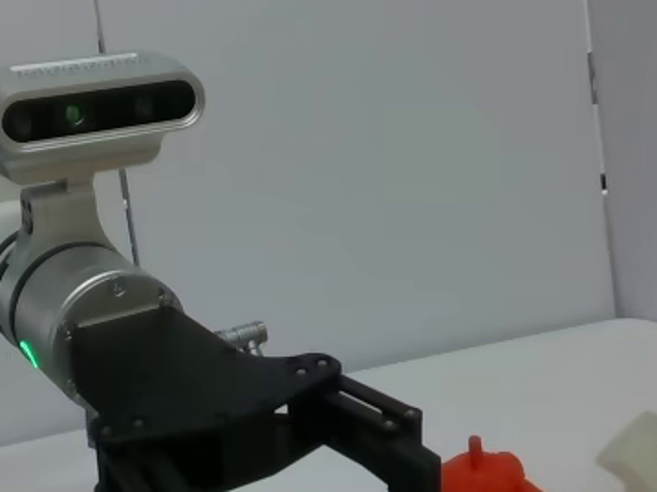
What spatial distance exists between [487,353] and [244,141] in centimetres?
26.5

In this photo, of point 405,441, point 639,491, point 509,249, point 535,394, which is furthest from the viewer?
point 509,249

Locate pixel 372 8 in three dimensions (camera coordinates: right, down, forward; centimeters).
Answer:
(3.4, -18.5, 86.0)

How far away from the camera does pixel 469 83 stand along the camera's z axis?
89.5cm

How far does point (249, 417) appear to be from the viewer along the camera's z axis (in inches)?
14.03

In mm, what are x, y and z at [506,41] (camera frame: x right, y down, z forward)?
(142, -165, 897)

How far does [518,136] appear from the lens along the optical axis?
0.92 meters

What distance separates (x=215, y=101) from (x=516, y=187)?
0.26 meters

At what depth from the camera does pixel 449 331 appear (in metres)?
0.93

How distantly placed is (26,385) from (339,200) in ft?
0.92

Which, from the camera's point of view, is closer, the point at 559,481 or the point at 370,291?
the point at 559,481

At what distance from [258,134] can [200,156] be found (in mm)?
49

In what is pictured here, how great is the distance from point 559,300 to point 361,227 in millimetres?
190

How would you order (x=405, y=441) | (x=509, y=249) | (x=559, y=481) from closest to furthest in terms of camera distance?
(x=405, y=441), (x=559, y=481), (x=509, y=249)

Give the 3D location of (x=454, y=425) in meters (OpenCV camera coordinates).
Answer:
(0.083, 0.119, 0.741)

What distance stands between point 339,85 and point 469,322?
229 millimetres

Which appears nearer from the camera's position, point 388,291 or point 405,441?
point 405,441

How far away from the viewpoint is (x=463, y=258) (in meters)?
0.92

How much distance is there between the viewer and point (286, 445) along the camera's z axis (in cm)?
36.9

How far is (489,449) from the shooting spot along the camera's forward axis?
2.257ft

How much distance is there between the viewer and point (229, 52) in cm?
83.4

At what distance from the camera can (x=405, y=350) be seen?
0.92m

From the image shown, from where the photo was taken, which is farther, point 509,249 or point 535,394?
point 509,249
